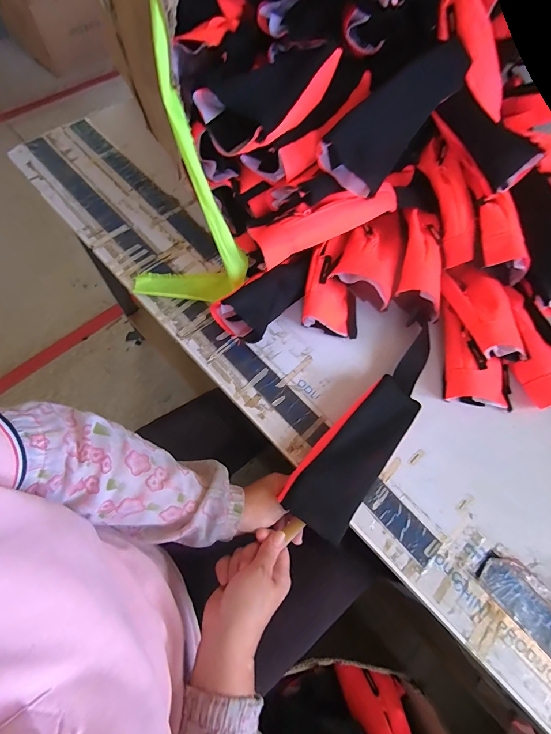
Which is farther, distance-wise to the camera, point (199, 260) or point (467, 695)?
point (467, 695)

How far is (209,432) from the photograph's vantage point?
0.49m

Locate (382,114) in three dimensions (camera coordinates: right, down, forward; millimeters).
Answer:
(132, -309, 410)

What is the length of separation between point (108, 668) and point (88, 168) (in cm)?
76.5

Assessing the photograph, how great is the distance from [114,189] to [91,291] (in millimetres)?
874

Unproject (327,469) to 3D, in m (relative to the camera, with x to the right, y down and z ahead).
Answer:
(0.064, 0.126, 0.413)

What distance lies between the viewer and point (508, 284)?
52.3 centimetres

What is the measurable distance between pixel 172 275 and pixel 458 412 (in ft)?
1.64

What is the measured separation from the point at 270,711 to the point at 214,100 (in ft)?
3.19

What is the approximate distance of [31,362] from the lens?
1289 millimetres

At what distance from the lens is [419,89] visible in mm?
406

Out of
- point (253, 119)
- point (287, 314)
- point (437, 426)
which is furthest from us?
point (287, 314)

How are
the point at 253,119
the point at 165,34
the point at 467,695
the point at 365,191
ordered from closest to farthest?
the point at 165,34, the point at 253,119, the point at 365,191, the point at 467,695

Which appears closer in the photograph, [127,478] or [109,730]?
[109,730]

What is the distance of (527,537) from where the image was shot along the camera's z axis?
1.432 ft

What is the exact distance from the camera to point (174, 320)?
530 millimetres

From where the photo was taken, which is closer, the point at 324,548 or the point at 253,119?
the point at 253,119

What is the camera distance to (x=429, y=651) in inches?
35.05

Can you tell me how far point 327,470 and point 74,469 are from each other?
0.889 ft

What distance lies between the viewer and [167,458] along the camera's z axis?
0.38 meters

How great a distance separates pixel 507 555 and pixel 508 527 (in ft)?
0.11

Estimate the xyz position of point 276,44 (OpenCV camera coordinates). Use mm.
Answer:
(2, -486, 504)

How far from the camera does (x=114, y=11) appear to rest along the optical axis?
453mm
